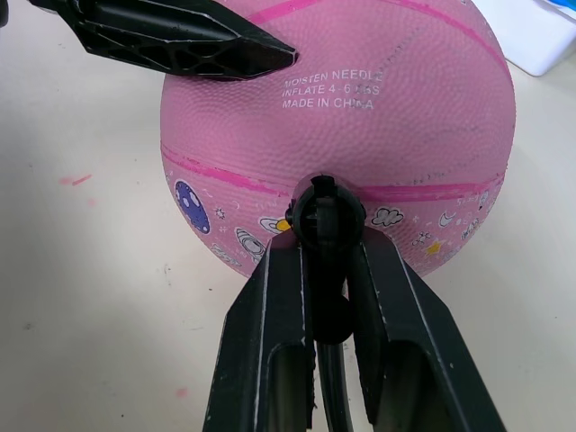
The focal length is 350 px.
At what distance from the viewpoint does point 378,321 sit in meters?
0.062

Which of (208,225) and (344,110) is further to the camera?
(208,225)

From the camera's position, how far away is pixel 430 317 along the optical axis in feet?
0.206

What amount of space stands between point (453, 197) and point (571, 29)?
31.6 centimetres

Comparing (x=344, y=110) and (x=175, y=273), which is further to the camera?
(x=175, y=273)

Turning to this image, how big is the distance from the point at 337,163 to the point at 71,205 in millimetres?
236

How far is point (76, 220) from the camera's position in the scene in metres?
0.251

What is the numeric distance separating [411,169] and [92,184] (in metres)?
0.248

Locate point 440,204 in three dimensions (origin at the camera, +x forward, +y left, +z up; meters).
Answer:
(0.112, -0.048, 0.003)

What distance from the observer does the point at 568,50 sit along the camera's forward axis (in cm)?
33.8

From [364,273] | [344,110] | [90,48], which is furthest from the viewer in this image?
[90,48]

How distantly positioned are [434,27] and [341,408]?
11.5cm

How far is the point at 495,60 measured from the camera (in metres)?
0.118

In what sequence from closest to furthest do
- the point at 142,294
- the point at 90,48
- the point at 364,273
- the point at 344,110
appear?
the point at 364,273 < the point at 344,110 < the point at 90,48 < the point at 142,294

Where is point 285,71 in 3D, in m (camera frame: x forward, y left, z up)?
(0.112, 0.001, 0.046)

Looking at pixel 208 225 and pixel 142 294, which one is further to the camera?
pixel 142 294

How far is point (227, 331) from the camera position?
0.208ft

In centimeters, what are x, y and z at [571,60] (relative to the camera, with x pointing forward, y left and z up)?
(37.2, -30.6, 16.8)

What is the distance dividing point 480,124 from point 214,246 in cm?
10.5

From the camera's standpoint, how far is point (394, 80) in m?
0.099

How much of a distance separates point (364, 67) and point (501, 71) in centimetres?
5.7

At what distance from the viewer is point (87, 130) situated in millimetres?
290

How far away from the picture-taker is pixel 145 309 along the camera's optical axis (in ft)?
0.730
